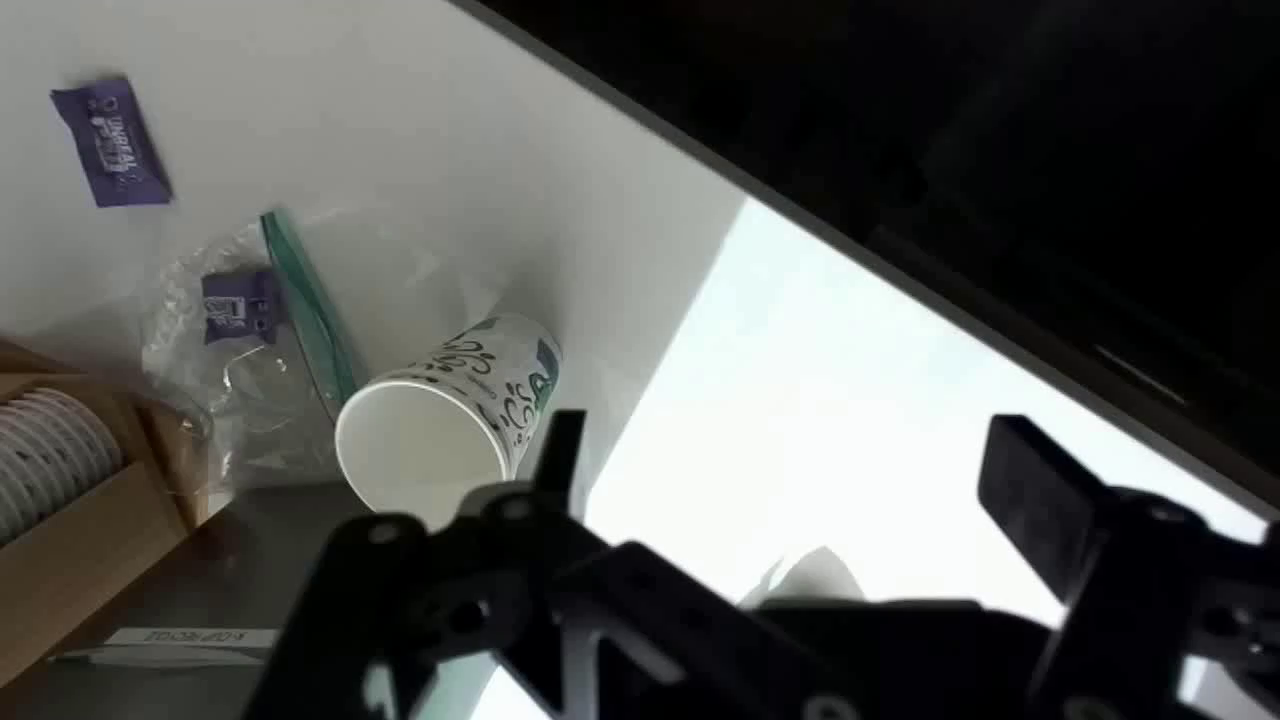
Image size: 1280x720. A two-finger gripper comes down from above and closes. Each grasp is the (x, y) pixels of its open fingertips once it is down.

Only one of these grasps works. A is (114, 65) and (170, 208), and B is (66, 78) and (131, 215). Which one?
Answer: B

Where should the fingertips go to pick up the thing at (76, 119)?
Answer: [[83, 69], [138, 216]]

